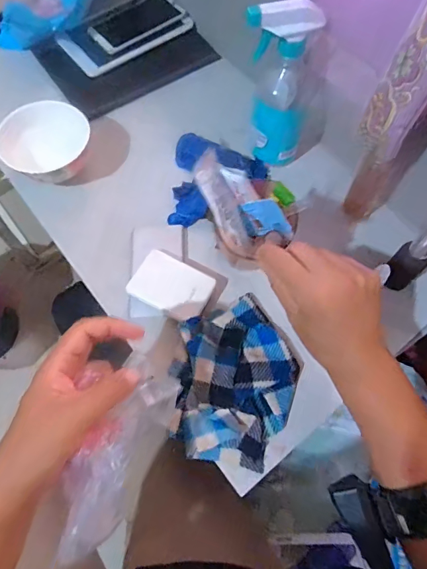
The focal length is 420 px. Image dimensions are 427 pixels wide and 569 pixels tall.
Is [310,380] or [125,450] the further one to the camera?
[310,380]

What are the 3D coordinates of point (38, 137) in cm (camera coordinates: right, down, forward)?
(-23.4, -19.7, 56.4)

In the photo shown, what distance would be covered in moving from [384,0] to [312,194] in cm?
23.9

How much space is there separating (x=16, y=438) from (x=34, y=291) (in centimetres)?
106.4

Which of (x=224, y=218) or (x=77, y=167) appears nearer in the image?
(x=224, y=218)

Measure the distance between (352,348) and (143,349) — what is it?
249 millimetres

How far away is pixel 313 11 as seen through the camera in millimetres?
430

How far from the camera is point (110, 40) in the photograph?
2.248 ft

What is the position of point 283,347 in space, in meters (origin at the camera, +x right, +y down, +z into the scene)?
(0.082, 0.074, 0.488)

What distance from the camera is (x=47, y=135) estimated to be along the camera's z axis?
0.564m

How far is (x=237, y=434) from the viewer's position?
444 mm

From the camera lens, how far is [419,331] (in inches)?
19.73

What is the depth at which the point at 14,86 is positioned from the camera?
2.298 ft

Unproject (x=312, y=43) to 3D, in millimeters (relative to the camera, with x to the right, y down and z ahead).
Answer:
(128, -313, 530)

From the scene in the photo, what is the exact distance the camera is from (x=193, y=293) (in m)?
0.505

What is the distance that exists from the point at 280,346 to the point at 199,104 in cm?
45.9

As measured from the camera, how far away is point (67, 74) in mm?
678

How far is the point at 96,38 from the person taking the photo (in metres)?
0.686

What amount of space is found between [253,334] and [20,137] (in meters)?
0.403

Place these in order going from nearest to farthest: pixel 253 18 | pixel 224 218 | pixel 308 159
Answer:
1. pixel 224 218
2. pixel 253 18
3. pixel 308 159

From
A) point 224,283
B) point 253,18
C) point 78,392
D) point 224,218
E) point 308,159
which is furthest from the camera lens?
point 308,159

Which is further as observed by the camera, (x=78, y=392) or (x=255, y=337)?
(x=255, y=337)

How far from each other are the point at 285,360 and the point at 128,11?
64.6 centimetres
